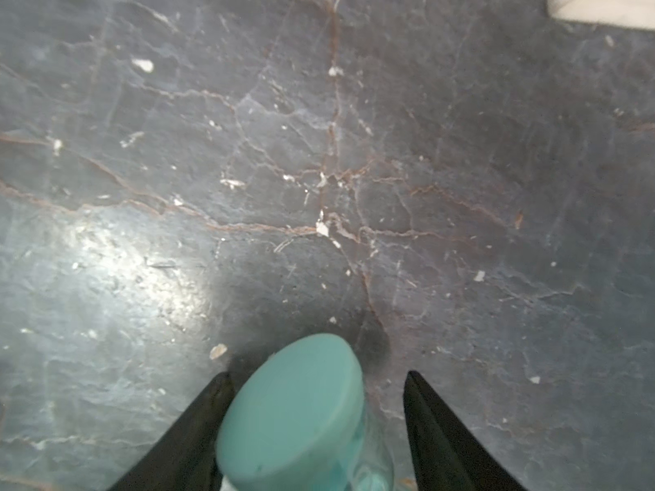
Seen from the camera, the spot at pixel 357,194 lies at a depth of 3.7 in.
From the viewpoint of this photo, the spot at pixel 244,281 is 3.7 in away.
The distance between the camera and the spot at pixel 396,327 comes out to 4.1 in.
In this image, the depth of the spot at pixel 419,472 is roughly 3.1 in.
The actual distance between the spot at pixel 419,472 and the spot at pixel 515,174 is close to 3.8 in.
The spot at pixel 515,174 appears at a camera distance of 4.0 in.
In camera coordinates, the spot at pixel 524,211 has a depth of 4.1 in.
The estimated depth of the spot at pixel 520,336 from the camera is 4.4 in.
